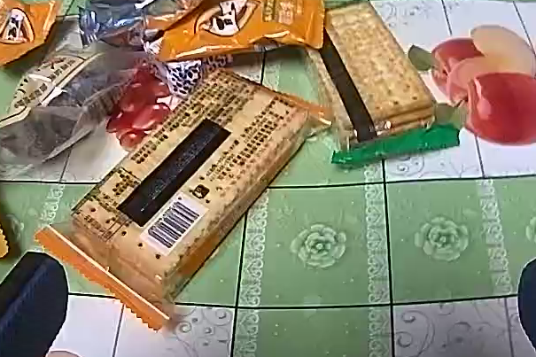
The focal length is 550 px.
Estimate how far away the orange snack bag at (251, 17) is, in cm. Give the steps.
Physical size ≈ 8.4 cm
Opposite edges: (172, 25), (324, 11)
Apparent size = √((324 - 172)² + (25 - 11)²) = 153 px
Distance from the camera = focal length · physical size / apparent size = 550 · 8.4 / 153 = 30.2 cm
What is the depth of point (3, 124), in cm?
23.6
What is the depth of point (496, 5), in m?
0.320
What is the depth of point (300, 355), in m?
0.186
